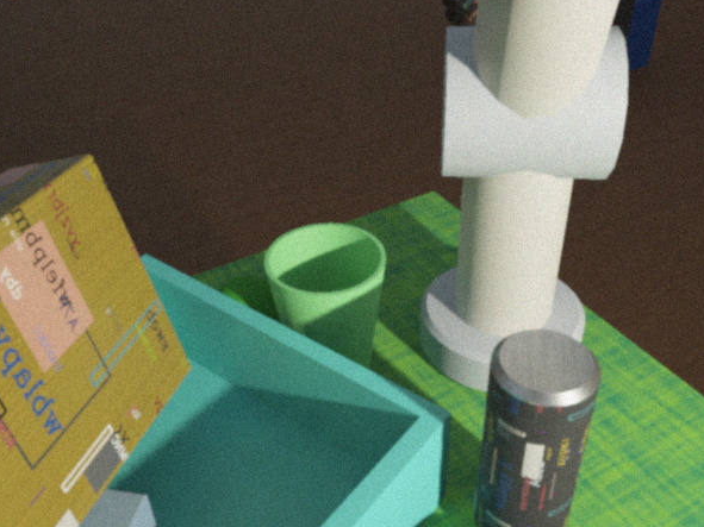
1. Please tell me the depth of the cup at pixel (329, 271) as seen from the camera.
About 56.0 centimetres
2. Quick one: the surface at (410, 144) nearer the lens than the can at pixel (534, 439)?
No
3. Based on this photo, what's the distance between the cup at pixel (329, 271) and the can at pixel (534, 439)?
About 22.6 centimetres
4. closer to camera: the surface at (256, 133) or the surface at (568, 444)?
The surface at (568, 444)
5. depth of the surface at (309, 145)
About 281.4 centimetres
